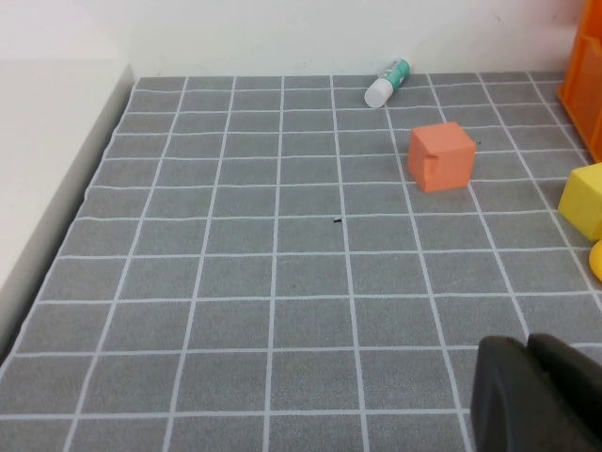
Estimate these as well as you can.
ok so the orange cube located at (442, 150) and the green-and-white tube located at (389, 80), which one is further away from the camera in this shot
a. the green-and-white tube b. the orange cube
a
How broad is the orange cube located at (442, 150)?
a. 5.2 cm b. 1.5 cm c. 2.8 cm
a
